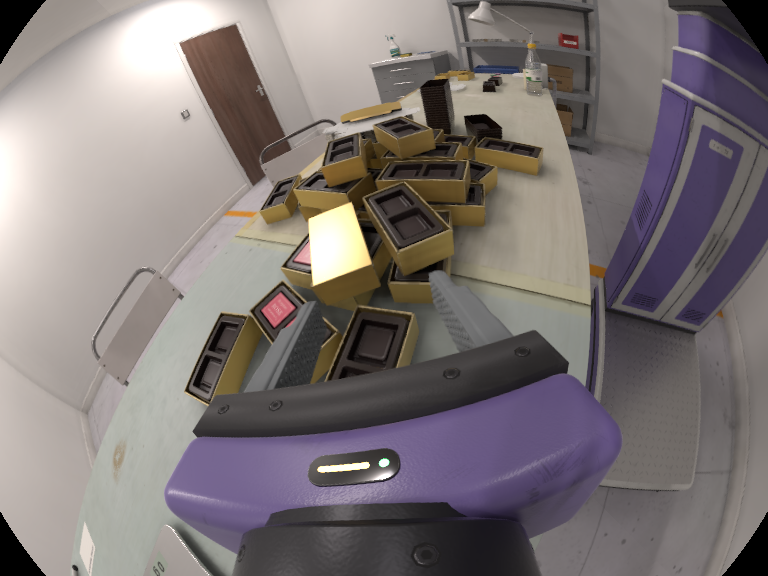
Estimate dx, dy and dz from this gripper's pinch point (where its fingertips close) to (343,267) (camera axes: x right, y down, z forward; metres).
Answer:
(-0.032, -0.029, 0.064)

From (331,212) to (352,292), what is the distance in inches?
4.58

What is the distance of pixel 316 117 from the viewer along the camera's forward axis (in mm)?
3188

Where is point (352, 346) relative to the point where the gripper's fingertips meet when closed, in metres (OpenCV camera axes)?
(-0.023, 0.043, 0.052)

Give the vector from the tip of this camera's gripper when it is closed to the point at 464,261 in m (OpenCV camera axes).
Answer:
(0.101, -0.041, 0.122)

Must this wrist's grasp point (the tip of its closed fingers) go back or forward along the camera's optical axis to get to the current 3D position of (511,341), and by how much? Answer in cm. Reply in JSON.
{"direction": "back", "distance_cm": 11.5}

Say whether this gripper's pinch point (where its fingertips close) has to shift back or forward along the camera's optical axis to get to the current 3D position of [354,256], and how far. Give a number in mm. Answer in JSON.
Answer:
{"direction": "forward", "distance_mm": 70}

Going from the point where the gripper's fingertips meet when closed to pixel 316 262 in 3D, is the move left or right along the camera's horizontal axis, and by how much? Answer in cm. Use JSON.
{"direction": "left", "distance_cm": 6.3}

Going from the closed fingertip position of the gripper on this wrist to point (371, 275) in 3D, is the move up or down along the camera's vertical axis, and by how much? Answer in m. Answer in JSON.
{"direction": "up", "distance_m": 0.022}

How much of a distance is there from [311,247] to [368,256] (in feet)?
0.24

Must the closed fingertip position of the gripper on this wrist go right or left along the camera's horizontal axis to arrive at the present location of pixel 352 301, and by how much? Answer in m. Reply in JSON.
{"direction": "left", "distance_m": 0.028}

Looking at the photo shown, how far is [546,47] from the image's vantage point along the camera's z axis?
1.18m

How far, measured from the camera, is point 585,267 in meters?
0.26

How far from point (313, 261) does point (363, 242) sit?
0.180 feet

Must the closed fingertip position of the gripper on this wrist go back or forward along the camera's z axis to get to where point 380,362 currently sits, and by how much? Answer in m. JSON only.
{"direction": "forward", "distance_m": 0.043}

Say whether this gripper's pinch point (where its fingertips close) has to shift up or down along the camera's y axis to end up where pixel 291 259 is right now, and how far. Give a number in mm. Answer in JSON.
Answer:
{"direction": "up", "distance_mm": 47}

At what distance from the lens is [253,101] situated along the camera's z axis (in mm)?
2338

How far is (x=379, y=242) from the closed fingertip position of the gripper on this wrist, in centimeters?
14.4

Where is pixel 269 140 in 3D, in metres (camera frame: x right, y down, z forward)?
(-1.408, -1.814, 2.742)

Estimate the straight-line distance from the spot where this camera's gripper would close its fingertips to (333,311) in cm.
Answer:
13.5
